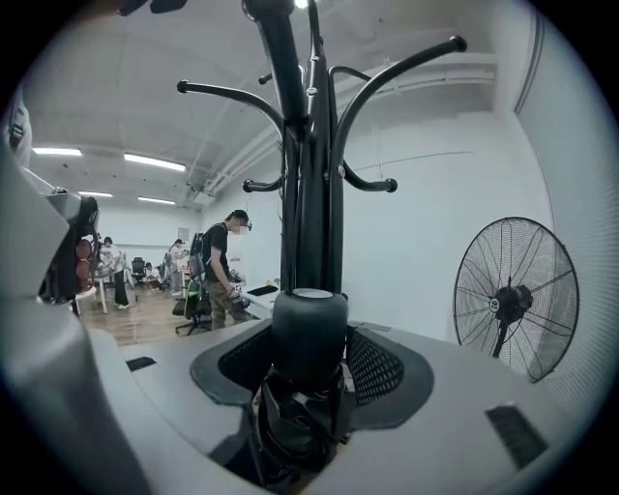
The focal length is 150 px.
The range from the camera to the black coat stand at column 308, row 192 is 0.12 meters.
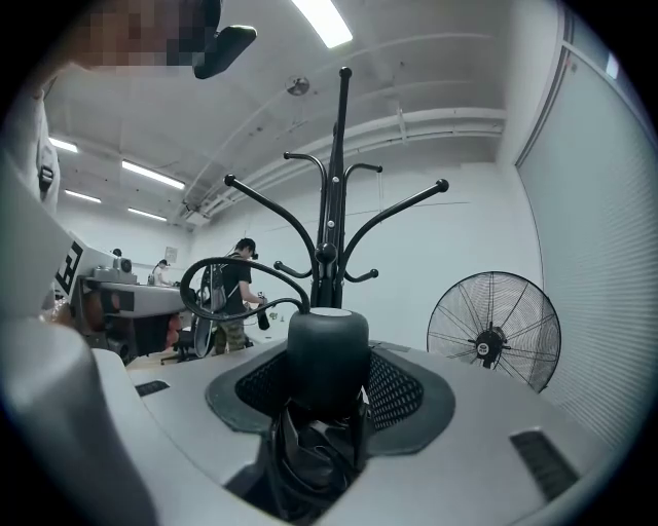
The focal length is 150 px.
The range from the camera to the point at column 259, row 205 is 2.63 meters.
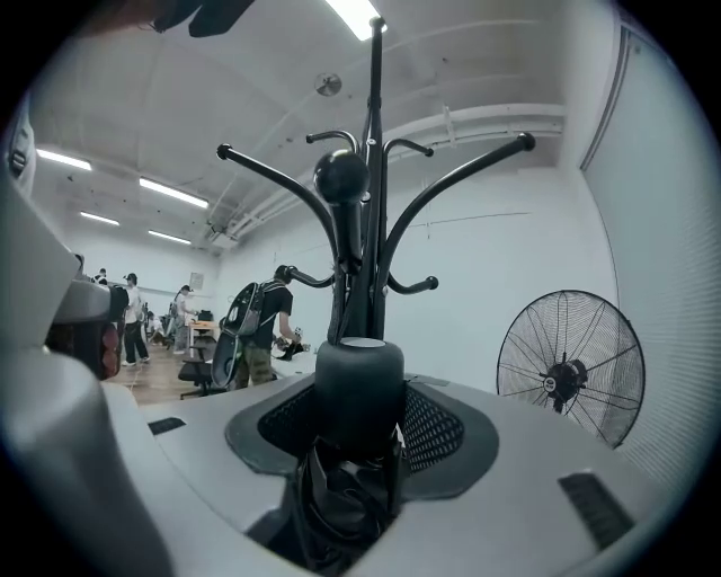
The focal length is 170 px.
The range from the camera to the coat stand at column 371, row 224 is 0.17 meters.
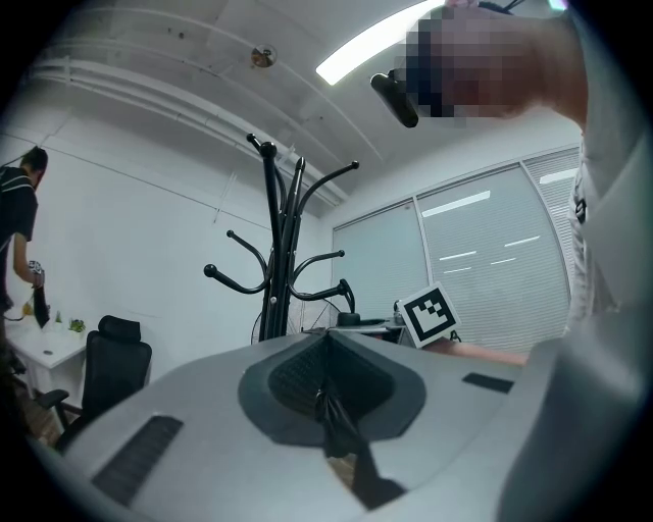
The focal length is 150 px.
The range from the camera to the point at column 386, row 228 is 1.51 meters.
